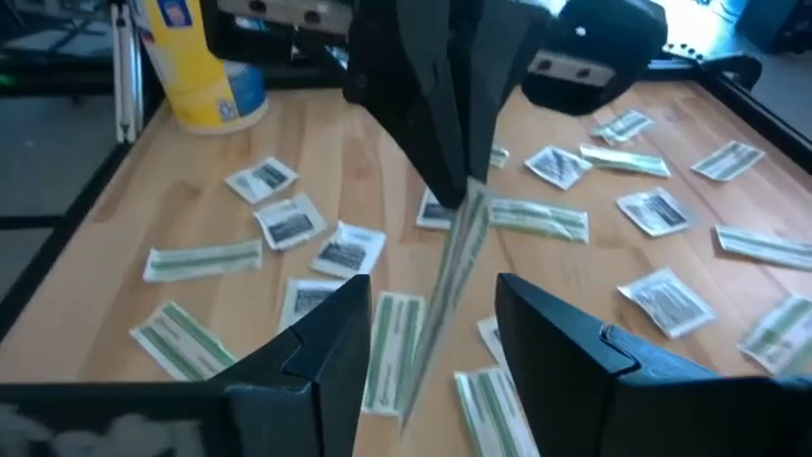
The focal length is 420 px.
The vertical component of the green strip at [175, 315]'s offset from the gripper axis, in the wrist image, is 113mm down.
Aligning the TCP with the green strip at [175, 315] requires a shift to the left.
Projected onto the approach axis, the distance from the fingertips to the green strip at [175, 315] comes to 164mm.
